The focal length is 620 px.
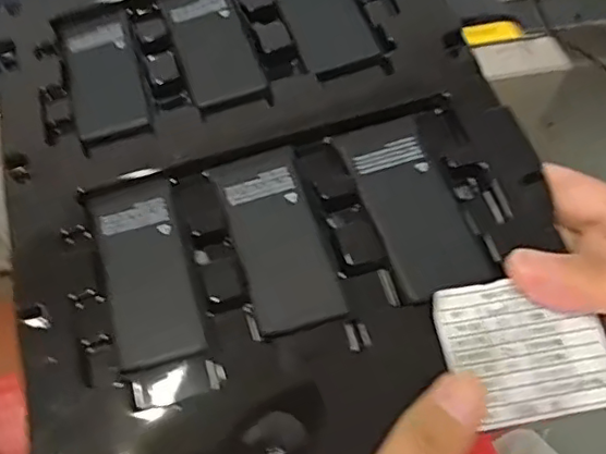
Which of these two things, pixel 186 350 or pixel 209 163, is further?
pixel 209 163

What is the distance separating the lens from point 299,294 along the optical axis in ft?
0.807

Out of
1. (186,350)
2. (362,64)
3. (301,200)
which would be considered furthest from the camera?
(362,64)

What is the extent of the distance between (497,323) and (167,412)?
126mm

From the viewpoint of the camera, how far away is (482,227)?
26.5 centimetres

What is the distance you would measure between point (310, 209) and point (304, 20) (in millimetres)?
105

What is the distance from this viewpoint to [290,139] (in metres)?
0.275

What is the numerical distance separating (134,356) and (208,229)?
0.193 ft

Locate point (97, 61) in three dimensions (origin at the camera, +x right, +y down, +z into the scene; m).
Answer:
(-0.101, -0.082, 0.291)

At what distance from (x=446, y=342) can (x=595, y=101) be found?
1.435m

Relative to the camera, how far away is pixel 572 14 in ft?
5.672

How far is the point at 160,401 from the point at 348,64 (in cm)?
17.0

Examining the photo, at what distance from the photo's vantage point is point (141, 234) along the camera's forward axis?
9.88 inches

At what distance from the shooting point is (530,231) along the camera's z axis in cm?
26.4

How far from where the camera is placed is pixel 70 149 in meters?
0.266

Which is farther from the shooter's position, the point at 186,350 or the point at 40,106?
the point at 40,106

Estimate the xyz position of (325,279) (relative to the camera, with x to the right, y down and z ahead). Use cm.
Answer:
(0.7, 2.0, 24.8)

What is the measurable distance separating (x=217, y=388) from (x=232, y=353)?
1.4 centimetres

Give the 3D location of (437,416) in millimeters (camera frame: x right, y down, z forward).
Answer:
(43, 63, 221)

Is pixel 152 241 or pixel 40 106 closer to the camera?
pixel 152 241

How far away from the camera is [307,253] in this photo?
0.826 ft

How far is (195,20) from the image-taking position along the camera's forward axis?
30.3 cm

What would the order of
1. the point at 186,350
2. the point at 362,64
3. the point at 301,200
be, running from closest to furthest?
the point at 186,350, the point at 301,200, the point at 362,64
